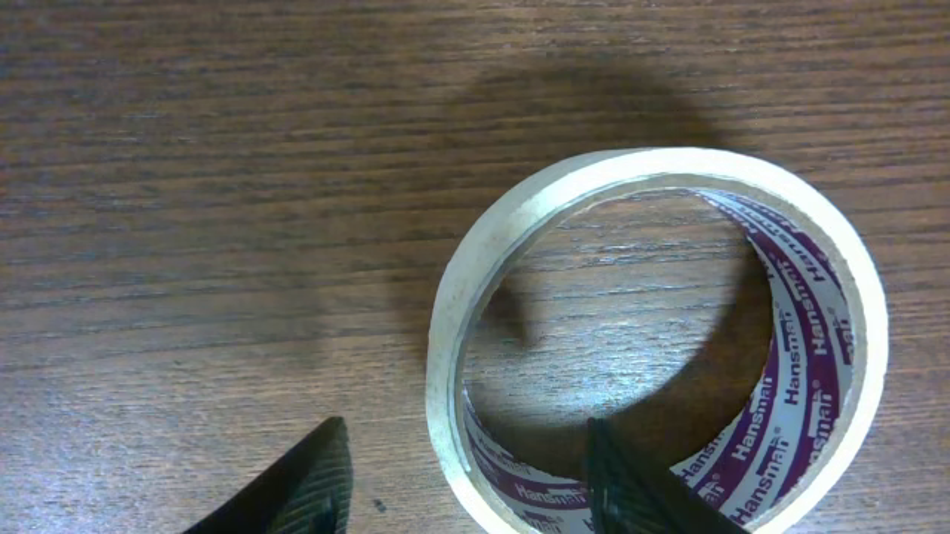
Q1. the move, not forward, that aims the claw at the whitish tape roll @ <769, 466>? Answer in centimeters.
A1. 6.7 centimeters right / 1.5 centimeters down.

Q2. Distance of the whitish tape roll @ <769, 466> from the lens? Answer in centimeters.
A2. 10.7 centimeters.

